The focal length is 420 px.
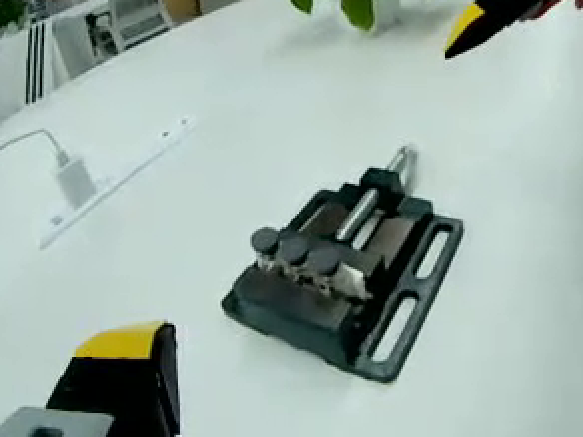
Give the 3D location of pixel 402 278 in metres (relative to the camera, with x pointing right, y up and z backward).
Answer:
(0.076, -0.043, -0.289)

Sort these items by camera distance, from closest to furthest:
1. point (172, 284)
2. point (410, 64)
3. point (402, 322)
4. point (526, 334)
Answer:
point (526, 334) → point (402, 322) → point (172, 284) → point (410, 64)

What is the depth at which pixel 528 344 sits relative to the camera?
8.98 inches

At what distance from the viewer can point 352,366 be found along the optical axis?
247 millimetres

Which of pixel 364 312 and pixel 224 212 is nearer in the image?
pixel 364 312

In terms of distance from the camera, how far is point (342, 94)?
0.564 m

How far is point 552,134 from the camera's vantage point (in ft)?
1.279

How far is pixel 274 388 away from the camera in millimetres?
255

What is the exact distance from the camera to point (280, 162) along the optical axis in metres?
0.456

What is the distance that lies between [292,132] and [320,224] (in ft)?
0.673

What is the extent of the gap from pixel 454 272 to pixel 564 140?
22.8 cm

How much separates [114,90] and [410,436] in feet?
2.681

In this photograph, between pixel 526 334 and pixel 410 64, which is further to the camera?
pixel 410 64

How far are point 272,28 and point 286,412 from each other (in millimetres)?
890

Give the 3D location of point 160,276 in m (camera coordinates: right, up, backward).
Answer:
(-0.116, -0.052, -0.355)

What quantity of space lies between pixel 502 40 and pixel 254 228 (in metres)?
0.583

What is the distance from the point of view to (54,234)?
1.438 ft

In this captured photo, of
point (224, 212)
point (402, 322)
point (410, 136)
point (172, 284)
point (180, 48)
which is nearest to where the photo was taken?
point (402, 322)

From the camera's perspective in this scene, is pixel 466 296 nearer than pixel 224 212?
Yes

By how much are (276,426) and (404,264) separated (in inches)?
5.65

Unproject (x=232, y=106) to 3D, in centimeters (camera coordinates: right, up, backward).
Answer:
(-9.0, 15.8, -60.0)

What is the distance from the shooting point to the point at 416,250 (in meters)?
0.305

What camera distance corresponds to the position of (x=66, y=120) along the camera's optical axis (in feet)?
2.375
